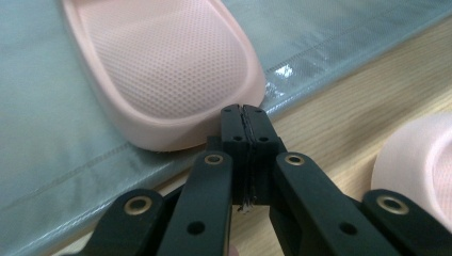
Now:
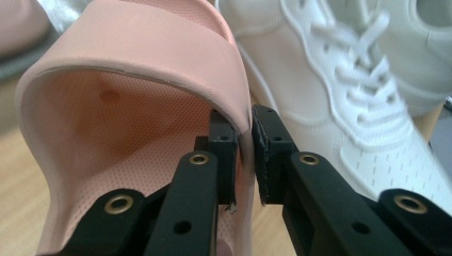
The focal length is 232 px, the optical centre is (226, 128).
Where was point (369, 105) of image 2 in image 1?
out of view
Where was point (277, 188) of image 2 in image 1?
on the gripper
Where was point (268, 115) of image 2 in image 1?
on the gripper
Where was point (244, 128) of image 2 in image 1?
moved
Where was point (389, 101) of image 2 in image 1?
out of view
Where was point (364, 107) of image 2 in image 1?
out of view
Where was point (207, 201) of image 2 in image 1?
on the gripper
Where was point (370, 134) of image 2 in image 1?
out of view
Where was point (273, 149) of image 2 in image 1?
on the gripper
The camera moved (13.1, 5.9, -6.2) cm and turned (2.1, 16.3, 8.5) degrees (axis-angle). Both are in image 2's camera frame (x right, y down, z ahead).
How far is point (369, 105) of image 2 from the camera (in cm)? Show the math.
In image 1: out of view, so can't triangulate
Depth: about 14.0 cm
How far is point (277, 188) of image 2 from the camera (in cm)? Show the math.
In image 1: it moves with the camera, so can't triangulate
Depth: about 8.2 cm
